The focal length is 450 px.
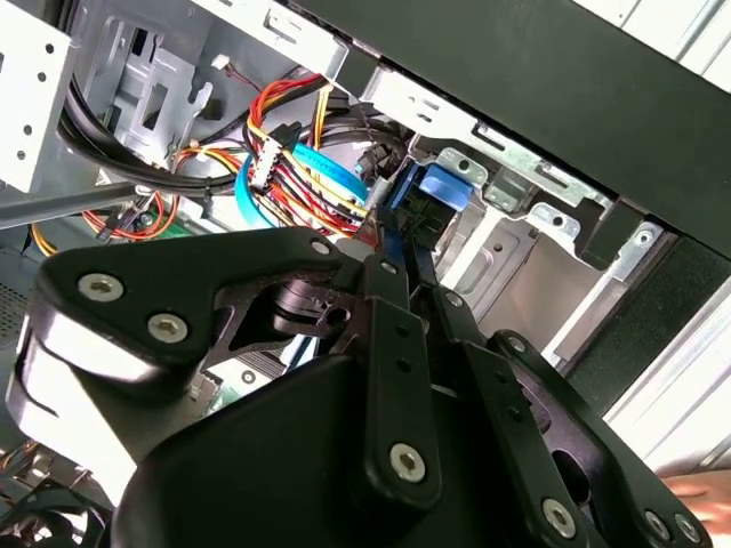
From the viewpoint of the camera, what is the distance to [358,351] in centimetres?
8.8

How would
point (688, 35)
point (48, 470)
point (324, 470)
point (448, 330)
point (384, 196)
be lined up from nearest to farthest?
point (324, 470) < point (448, 330) < point (384, 196) < point (688, 35) < point (48, 470)

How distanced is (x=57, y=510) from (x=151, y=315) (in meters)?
0.371

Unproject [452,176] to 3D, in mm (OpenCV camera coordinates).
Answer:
(30, -32, 152)

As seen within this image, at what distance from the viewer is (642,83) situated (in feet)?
0.400

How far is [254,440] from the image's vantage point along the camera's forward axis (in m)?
0.064

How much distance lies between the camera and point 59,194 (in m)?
0.239

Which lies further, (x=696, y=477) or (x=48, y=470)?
(x=48, y=470)

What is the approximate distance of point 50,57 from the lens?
15.4 cm

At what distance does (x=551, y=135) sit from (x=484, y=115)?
0.020 m

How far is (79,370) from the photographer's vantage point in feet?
0.218

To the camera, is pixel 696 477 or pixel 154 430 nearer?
pixel 154 430

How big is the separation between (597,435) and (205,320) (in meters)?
0.084

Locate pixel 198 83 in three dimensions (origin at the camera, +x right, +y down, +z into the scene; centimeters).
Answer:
(-9.4, -10.7, 25.5)

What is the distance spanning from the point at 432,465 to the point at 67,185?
257 millimetres

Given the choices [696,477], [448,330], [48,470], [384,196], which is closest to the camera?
[448,330]

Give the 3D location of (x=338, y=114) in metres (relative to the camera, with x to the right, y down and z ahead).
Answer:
(-0.013, -0.083, 0.238)

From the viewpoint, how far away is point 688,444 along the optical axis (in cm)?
33.6

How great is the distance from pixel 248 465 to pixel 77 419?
0.094 ft

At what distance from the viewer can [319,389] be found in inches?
3.06

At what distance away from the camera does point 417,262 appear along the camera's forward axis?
0.467 feet

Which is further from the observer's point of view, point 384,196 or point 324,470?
point 384,196
